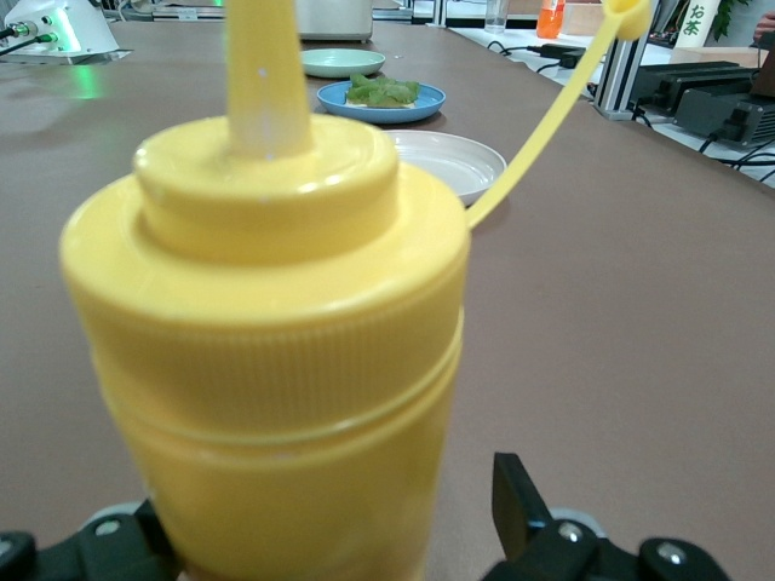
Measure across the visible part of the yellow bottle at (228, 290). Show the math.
Actual span ~ 5.5 cm
Edges: (70, 290), (461, 290)
Apparent span = 461 - 70 = 391 px
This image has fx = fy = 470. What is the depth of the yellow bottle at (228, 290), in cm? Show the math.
Distance = focal length * actual span / apparent span = 470 * 5.5 / 391 = 6.6 cm
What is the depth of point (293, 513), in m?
0.08
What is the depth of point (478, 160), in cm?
52.2
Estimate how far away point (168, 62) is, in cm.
101.5
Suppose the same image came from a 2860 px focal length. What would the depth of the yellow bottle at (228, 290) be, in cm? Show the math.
Distance = focal length * actual span / apparent span = 2860 * 5.5 / 391 = 40.2 cm
